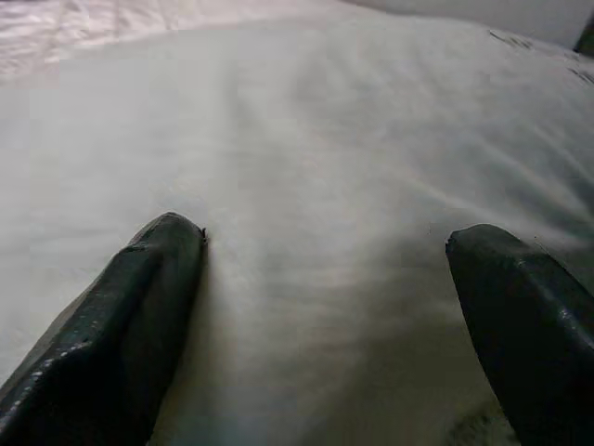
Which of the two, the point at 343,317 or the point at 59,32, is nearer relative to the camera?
the point at 343,317

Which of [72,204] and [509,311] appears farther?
[72,204]

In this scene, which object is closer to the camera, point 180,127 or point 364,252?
point 364,252

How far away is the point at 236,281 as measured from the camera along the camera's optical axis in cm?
9.5

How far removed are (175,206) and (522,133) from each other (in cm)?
16.7

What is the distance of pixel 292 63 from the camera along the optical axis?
0.176m

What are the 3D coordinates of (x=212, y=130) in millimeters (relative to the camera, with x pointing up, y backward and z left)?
(31, -134, 30)

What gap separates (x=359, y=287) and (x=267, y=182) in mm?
42

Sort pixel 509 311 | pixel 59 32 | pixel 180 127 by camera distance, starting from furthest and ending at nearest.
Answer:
1. pixel 59 32
2. pixel 180 127
3. pixel 509 311

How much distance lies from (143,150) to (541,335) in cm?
12.0

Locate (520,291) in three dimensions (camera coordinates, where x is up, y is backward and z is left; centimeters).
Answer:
(-1.3, -6.9, -4.0)

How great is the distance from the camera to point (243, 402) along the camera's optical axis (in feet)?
0.266

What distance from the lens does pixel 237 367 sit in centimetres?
8.4

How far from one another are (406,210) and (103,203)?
9.1 cm

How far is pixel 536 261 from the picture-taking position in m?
0.070

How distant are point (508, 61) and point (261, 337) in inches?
9.43

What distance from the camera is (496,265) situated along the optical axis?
0.250 ft

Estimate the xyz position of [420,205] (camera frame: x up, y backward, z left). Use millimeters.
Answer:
(4, -123, -40)

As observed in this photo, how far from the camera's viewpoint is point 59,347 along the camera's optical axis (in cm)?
5.5

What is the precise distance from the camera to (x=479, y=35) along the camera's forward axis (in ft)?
0.869

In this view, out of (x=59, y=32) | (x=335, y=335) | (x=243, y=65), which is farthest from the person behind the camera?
(x=59, y=32)

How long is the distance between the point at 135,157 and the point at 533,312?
0.382ft

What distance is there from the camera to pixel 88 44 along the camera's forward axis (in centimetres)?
62.9
